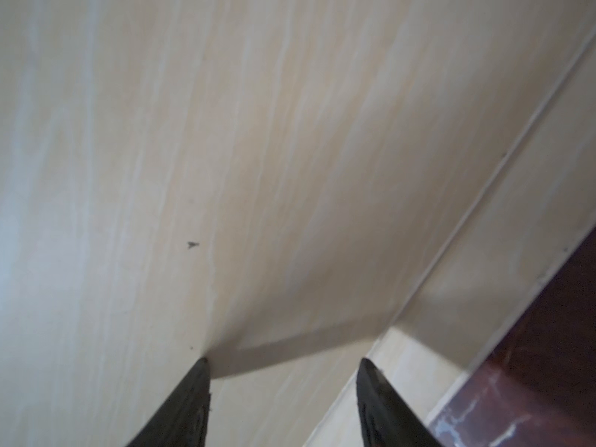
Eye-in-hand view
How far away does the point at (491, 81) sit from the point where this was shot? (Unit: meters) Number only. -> 0.081
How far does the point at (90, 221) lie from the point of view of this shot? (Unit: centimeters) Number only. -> 6.9
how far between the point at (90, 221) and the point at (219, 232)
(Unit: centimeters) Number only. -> 3.7
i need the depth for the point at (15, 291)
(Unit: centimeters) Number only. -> 7.2
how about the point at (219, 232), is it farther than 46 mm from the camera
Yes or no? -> Yes
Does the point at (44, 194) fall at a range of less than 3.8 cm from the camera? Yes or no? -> No
